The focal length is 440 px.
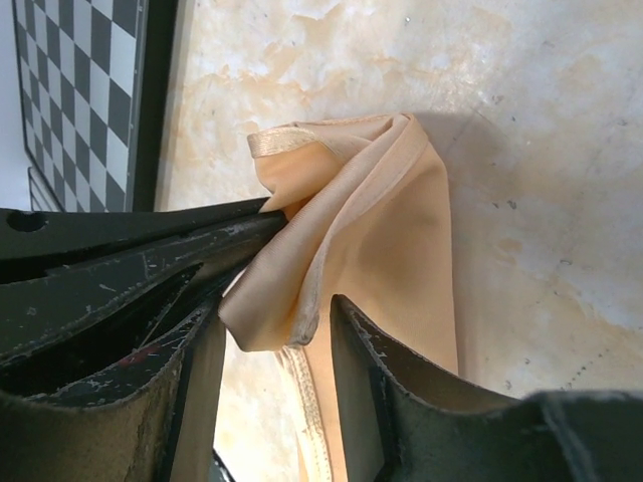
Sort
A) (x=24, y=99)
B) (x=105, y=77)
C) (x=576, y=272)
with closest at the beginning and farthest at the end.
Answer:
1. (x=576, y=272)
2. (x=105, y=77)
3. (x=24, y=99)

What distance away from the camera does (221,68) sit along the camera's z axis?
0.23 metres

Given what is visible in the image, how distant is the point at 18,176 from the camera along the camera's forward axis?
60.3cm

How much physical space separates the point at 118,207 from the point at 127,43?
120 millimetres

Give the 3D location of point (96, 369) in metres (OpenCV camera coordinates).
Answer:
(-0.068, 0.039, 0.125)

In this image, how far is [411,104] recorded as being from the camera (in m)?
0.15

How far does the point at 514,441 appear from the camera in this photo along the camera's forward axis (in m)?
0.04

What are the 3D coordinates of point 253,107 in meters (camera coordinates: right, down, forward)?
(-0.034, -0.066, 0.215)

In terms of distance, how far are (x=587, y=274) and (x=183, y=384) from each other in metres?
0.11

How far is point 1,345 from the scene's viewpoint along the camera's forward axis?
0.288ft

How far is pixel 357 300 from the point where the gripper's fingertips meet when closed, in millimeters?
29

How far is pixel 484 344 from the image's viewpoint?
15.2cm

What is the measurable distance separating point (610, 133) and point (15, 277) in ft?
0.51

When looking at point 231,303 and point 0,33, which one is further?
point 0,33

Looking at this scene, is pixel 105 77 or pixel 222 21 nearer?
pixel 222 21

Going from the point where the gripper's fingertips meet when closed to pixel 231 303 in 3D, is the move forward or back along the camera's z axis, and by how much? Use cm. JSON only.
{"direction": "back", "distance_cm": 1.9}

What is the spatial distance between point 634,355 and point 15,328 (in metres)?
0.16

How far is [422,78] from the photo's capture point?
149 millimetres

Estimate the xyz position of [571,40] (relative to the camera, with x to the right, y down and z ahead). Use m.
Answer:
(0.065, -0.052, 0.118)

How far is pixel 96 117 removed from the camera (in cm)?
31.3

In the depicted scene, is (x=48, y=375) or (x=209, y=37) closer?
(x=48, y=375)

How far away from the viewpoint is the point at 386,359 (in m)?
0.09

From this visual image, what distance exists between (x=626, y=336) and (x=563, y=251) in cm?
2.7

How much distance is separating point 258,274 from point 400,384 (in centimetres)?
6.5

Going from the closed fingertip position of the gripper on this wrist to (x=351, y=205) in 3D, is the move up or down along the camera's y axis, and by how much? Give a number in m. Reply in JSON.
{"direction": "up", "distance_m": 0.032}

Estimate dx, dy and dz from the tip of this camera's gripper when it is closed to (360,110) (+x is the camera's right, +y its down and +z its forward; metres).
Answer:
(0.030, -0.072, 0.022)

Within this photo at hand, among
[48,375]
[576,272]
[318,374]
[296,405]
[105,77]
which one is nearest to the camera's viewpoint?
[48,375]
